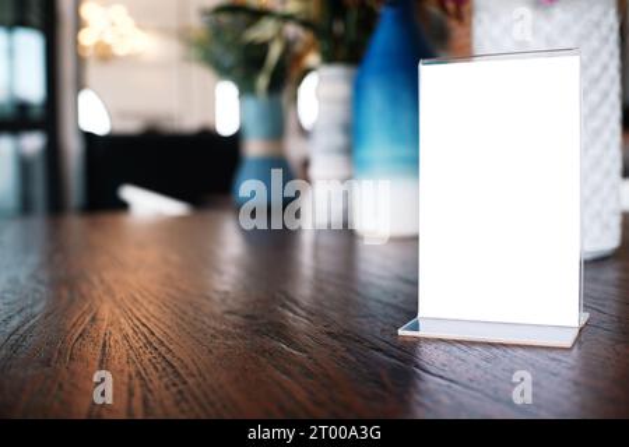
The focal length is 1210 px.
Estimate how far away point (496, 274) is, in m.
0.768
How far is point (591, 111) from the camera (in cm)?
97.4
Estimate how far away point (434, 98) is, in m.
0.766
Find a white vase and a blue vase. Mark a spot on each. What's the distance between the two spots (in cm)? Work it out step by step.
White vase: at (331, 141), depth ~ 137.4 cm
Blue vase: at (262, 150), depth ~ 168.9 cm
Offset across the image ~ 9.4 cm
Depth offset = 168.9 - 137.4 = 31.5 cm
Total distance = sqrt(offset across the image**2 + depth offset**2) = sqrt(9.4**2 + 31.5**2) = 32.9 cm
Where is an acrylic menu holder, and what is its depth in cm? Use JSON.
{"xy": [502, 199], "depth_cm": 76.4}
